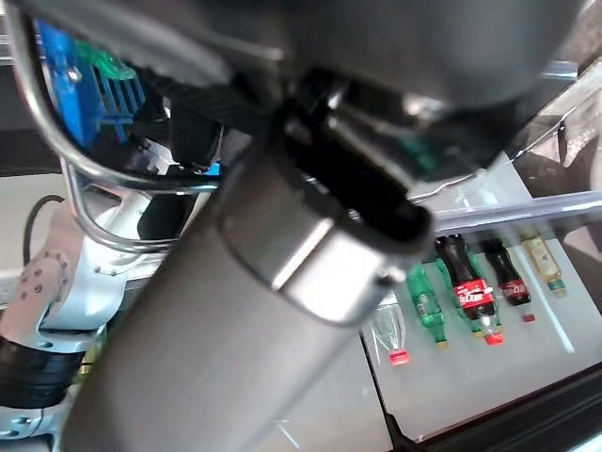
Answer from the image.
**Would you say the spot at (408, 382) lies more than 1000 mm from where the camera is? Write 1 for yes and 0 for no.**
0

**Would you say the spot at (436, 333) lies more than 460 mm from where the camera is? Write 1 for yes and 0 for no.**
1

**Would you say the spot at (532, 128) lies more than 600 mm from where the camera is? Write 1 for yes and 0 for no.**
1

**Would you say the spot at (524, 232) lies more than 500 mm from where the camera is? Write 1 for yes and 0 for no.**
1

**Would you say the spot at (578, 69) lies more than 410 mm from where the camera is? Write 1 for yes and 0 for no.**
1

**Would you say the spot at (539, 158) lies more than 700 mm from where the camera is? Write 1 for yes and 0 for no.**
1

